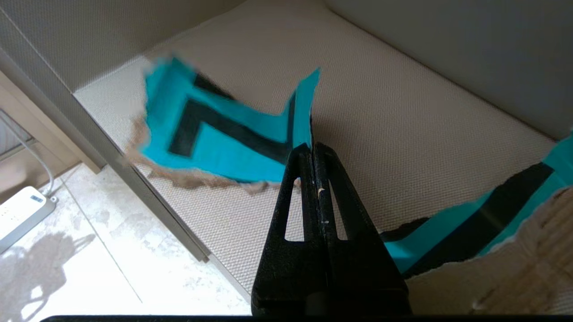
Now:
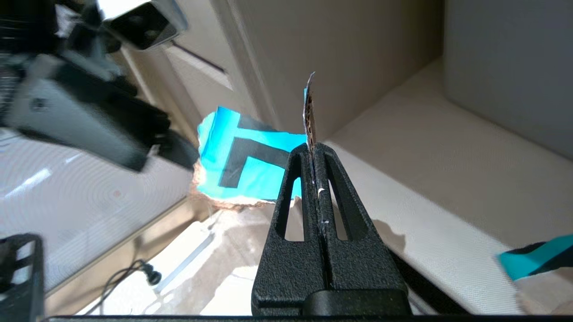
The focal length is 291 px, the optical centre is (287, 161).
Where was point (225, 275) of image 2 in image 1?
[67, 256]
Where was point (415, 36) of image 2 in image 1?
out of view
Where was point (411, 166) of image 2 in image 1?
[251, 95]
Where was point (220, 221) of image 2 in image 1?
[67, 184]
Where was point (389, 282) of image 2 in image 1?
on the gripper
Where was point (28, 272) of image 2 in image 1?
out of view
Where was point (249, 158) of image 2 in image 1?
moved
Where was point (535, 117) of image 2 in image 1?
[431, 22]
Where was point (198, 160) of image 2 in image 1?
moved
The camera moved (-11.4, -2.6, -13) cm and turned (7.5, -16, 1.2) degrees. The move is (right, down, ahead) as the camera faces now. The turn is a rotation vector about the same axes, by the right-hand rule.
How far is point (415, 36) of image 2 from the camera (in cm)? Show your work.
In image 1: out of view, so can't triangulate
Depth ≈ 43.1 cm
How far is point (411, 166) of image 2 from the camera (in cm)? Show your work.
In image 1: (251, 95)
Lens distortion: small
With the camera's turn undone = (251, 95) rotated by (-7.5, 16, -1.2) degrees = (332, 134)
Shift in x = 332 - 411 = -79 px
Pixels from centre = 332 - 287 = 45 px
Depth = (focal length · move right - pixels from centre · move ahead) / shift = (291 · (-11.4) - 45 · (-13)) / (-79) = (-3317.4 - (-585)) / (-79) = -2732.4 / (-79) = 34.6 cm
